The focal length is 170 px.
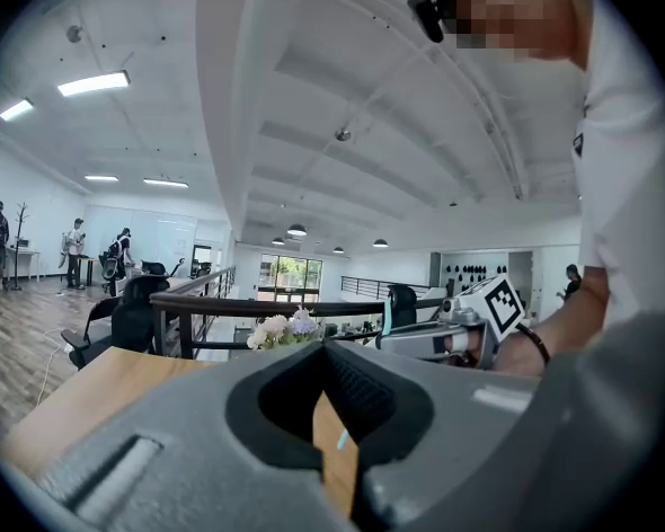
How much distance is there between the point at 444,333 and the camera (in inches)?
6.74

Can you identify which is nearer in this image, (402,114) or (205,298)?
(205,298)

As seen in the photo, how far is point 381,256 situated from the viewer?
265.27 inches

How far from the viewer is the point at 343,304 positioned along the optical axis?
1.047 metres

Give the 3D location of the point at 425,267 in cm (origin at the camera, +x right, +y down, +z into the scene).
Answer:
(347.3, 7.6, 596.1)

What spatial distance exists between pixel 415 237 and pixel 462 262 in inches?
90.18

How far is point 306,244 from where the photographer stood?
6698mm

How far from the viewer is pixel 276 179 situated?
397.1 centimetres

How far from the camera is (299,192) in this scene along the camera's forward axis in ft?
15.172

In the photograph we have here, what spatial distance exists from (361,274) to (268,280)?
3644mm

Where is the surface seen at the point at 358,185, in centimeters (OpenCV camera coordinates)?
(73.6, -218.9, 433.4)

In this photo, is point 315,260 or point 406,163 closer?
point 406,163

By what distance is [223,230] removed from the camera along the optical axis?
15.007 ft

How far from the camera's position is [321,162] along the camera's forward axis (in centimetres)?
348.5

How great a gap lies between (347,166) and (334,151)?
1.802 feet

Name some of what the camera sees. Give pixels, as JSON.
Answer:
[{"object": "straw", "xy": [387, 317]}]

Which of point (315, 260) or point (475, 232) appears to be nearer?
point (475, 232)

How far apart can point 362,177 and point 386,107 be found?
2.043 meters
